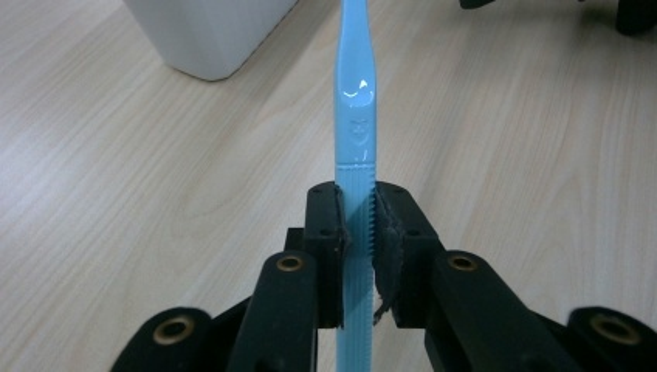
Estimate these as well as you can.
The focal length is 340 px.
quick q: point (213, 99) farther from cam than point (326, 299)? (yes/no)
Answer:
Yes.
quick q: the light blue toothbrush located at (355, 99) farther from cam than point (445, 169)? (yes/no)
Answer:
No.
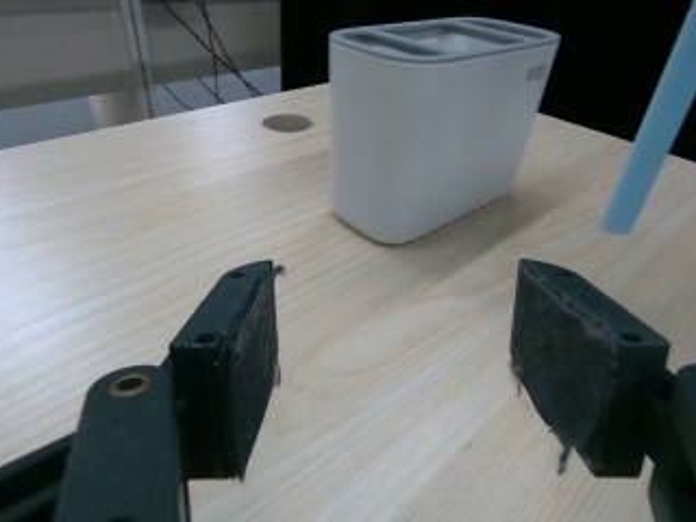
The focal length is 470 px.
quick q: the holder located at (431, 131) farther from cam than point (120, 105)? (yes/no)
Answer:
No.
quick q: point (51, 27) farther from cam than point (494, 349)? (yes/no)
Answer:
Yes.
